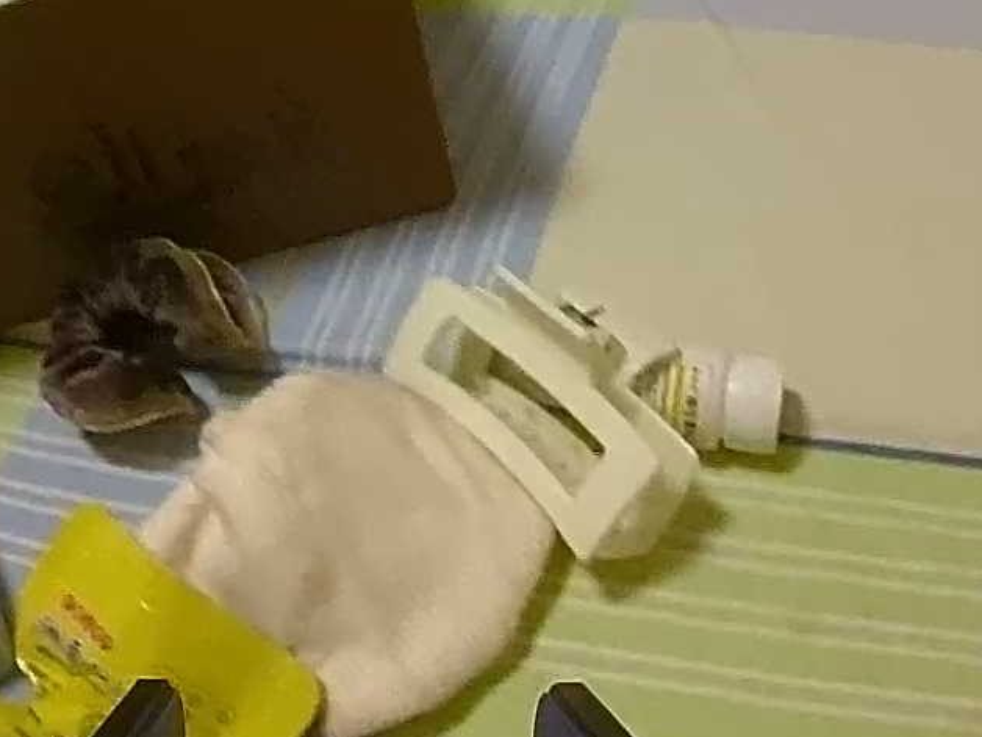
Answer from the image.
Would the white cloth make it through a 4 cm-wide passage? Return JSON. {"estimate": false}
